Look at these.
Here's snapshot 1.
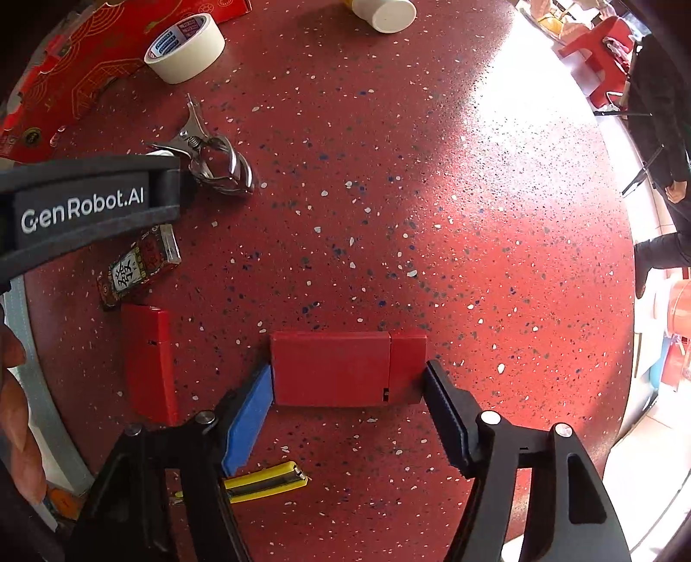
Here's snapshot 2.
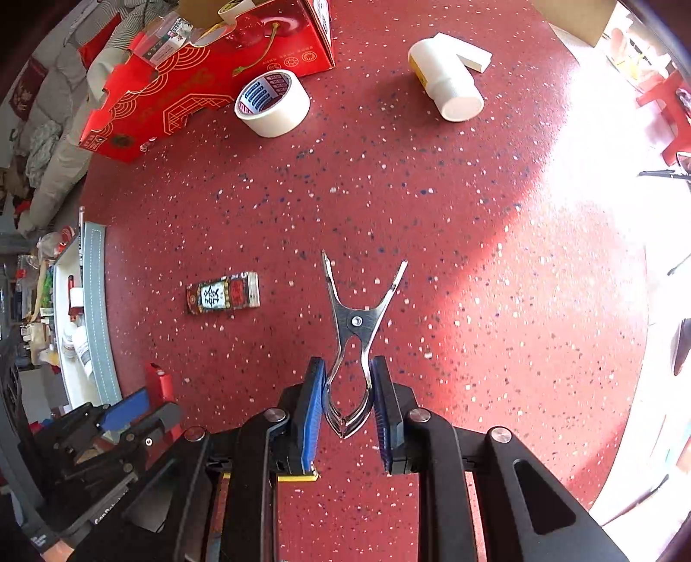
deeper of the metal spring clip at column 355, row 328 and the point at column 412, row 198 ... the point at column 412, row 198
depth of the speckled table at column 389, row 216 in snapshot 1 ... 122 mm
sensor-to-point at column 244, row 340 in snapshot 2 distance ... 206 mm
